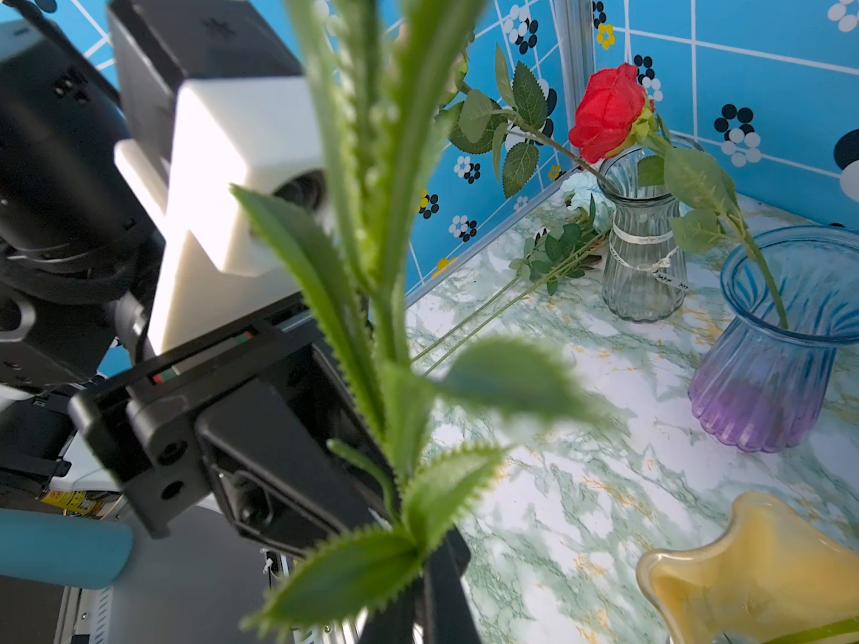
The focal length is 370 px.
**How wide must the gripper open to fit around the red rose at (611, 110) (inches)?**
about 1.8 inches

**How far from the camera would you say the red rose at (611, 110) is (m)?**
about 0.333 meters

